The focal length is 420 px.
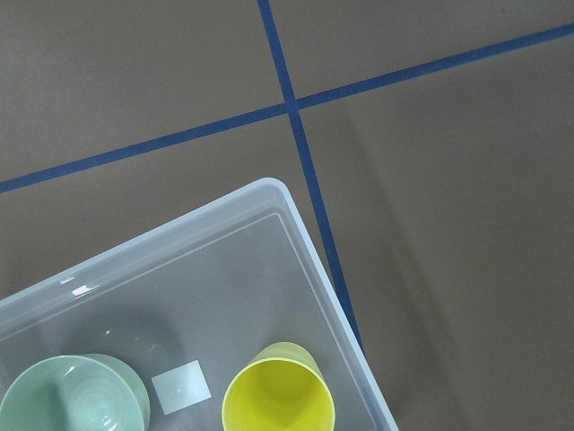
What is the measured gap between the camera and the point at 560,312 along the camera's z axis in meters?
0.36

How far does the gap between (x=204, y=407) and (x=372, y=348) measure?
0.514ft

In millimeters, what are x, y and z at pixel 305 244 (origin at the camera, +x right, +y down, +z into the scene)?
(12, 18, 277)

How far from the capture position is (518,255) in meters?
0.36

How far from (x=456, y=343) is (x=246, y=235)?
0.675 feet

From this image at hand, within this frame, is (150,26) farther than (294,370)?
Yes

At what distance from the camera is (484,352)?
36.0cm

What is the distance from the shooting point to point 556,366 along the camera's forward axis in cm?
35.7

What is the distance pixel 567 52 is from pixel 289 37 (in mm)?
247

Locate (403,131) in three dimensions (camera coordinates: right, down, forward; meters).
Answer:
(0.103, -0.077, 0.371)

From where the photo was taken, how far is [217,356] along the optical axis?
370 millimetres

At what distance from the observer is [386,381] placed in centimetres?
36.3

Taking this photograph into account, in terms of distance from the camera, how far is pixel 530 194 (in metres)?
0.36

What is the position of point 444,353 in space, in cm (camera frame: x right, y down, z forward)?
(13.6, 11.7, 36.2)

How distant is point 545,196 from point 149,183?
13.86 inches

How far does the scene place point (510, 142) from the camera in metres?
0.37

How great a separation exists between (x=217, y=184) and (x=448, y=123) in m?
0.21

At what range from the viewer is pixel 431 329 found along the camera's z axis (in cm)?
36.3

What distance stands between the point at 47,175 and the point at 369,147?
0.971 ft
